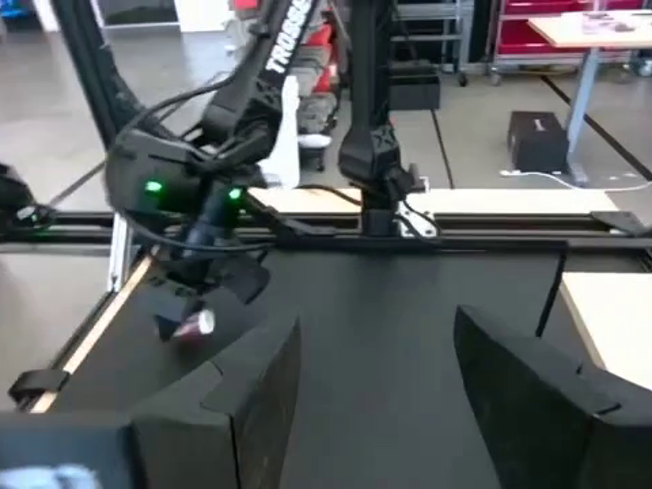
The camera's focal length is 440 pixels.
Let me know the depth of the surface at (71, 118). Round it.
Roughly 378 cm from the viewpoint.
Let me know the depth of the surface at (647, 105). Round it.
Roughly 335 cm from the viewpoint.
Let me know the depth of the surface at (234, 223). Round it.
Roughly 46 cm from the viewpoint.
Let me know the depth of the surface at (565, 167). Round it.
Roughly 256 cm from the viewpoint.
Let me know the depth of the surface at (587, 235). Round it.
Roughly 62 cm from the viewpoint.
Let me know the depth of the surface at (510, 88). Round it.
Roughly 389 cm from the viewpoint.
